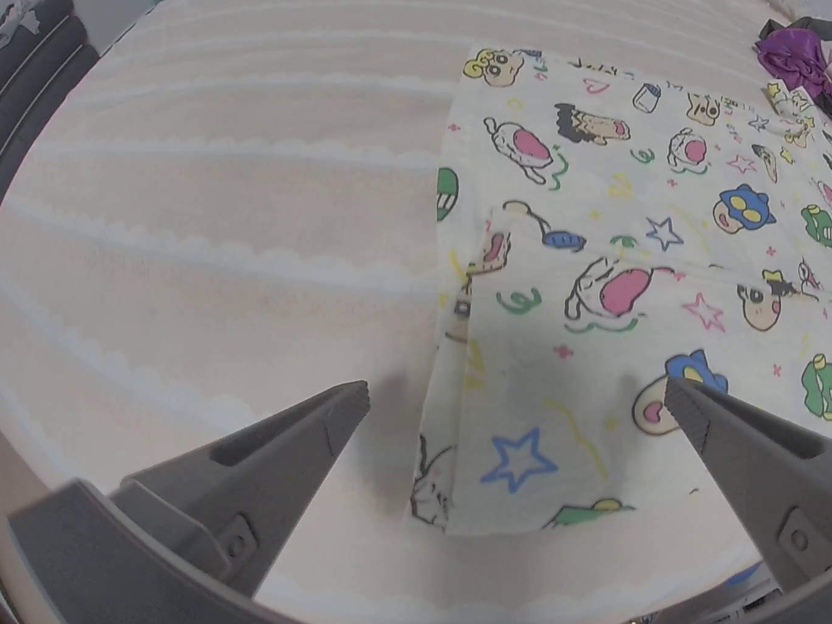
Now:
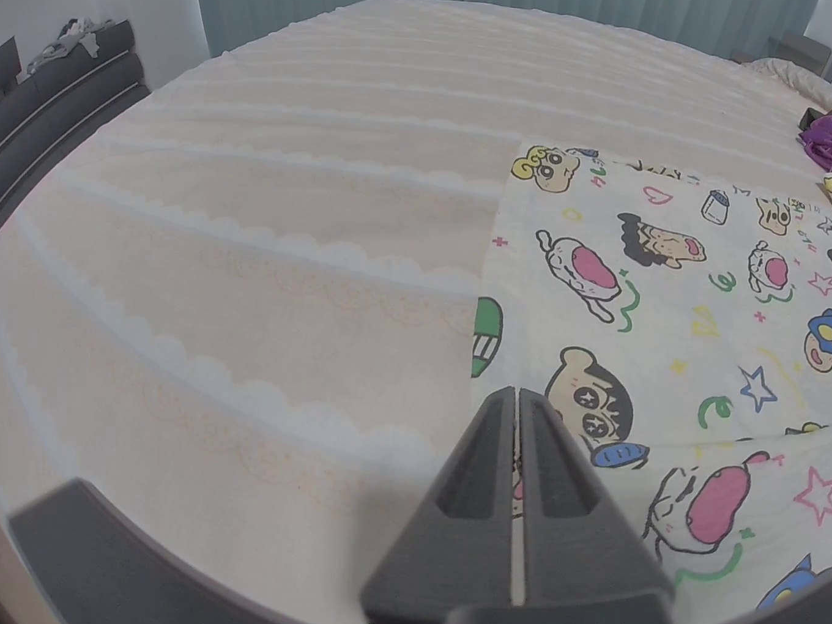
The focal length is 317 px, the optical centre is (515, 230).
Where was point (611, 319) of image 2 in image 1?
[543, 181]
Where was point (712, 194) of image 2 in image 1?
[645, 87]
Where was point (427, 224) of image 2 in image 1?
[394, 118]
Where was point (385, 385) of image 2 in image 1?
[373, 235]
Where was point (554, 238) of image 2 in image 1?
[499, 123]
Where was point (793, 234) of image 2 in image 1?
[720, 125]
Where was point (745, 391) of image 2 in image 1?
[651, 234]
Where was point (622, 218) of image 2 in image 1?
[558, 107]
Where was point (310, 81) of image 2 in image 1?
[271, 6]
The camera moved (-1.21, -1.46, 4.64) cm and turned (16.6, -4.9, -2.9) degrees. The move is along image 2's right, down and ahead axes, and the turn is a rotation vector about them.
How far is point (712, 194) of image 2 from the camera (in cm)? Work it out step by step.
Same point in image 1: (645, 87)
Lens distortion: too large to triangulate
Estimated depth ≈ 22.7 cm
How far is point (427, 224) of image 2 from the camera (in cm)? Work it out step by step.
Same point in image 1: (394, 118)
Lens distortion: too large to triangulate
Estimated depth ≈ 17.2 cm
